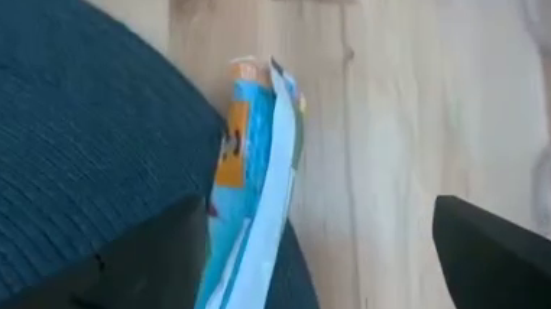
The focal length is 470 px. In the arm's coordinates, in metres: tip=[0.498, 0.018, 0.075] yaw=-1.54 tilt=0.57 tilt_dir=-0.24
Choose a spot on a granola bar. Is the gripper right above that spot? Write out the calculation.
Granola bar: at (245, 202)
Going straight down, the gripper lands at: (277, 216)
Error right in the picture ~ -0.011 m
Error up in the picture ~ 0.004 m
Picture right, in the arm's axes = (cos(yaw), sin(yaw)) = (cos(-1.54), sin(-1.54)) = (0.031, -1.000)
Picture up, in the arm's axes = (-sin(yaw), cos(yaw)) = (1.000, 0.031)
Move = error right * picture right + error up * picture up = -0.011 * (0.031, -1.000) + 0.004 * (1.000, 0.031) = (0.004, 0.011) m
Goal = tip + move = (0.498, 0.018) + (0.004, 0.011) = (0.502, 0.029) m
Length of the move = sqrt(0.004**2 + 0.011**2) = 0.012 m
Lined up (within 0.02 m)? 0.012 < 0.02, so yes
